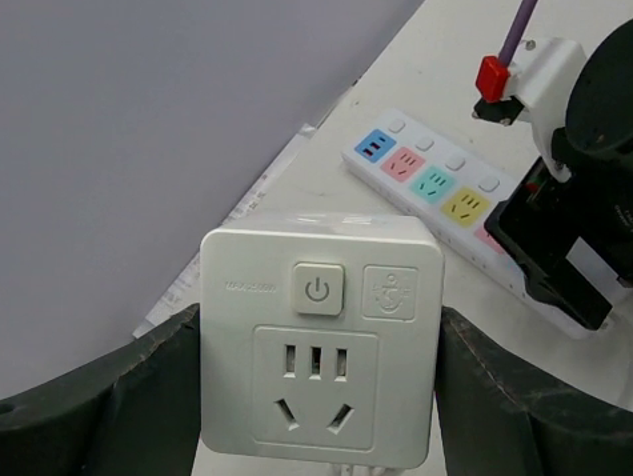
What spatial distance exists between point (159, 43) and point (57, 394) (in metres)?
0.450

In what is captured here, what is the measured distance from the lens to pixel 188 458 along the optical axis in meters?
0.124

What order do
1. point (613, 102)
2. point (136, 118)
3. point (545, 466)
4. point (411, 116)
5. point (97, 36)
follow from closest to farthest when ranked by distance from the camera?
point (545, 466), point (613, 102), point (97, 36), point (136, 118), point (411, 116)

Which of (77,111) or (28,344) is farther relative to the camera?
(28,344)

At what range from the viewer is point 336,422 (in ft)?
0.422

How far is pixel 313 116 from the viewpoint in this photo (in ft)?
2.186

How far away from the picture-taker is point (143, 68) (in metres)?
0.474

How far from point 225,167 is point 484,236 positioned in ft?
0.985

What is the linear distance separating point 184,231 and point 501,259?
34.2 centimetres

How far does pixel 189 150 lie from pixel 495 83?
1.158ft

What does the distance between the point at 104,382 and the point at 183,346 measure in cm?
3.2

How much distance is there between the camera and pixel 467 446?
4.01 inches

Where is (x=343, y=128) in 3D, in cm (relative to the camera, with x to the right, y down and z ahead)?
(3.2, -12.8, 62.0)

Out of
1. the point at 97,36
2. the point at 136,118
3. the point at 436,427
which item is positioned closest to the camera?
the point at 436,427

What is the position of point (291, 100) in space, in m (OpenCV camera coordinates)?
(-0.029, -0.162, 0.629)

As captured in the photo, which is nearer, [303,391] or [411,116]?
[303,391]

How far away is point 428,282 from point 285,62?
20.60 inches

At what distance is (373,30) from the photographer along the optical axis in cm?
68.3

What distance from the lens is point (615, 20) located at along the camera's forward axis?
0.554 m

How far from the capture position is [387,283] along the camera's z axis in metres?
0.123

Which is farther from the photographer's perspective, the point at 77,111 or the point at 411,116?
the point at 411,116

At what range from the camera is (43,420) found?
0.069m

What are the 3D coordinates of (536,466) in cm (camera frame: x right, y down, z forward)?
(2.8, 2.9, 6.4)
